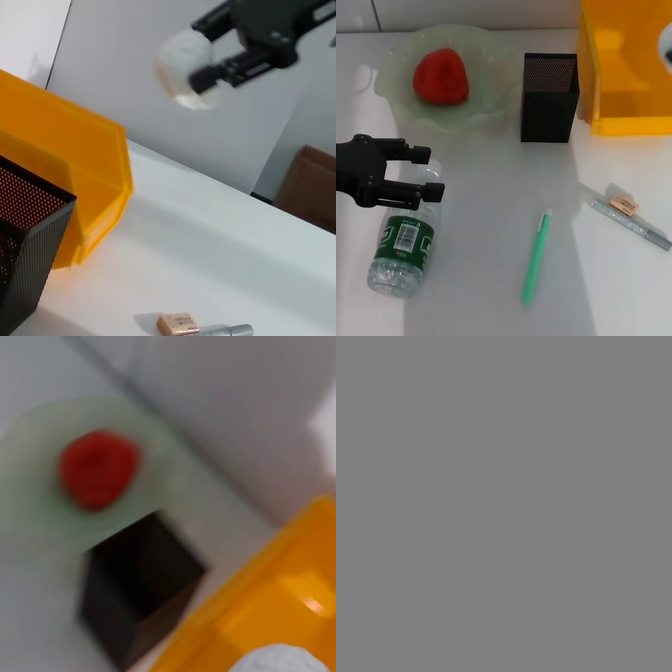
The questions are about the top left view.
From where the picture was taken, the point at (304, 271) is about 66.2 cm away.
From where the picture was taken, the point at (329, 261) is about 71.9 cm away.
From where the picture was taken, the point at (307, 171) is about 260.3 cm away.
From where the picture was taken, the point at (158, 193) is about 70.4 cm away.
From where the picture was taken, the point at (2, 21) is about 66.4 cm away.
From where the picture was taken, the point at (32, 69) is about 80.9 cm away.
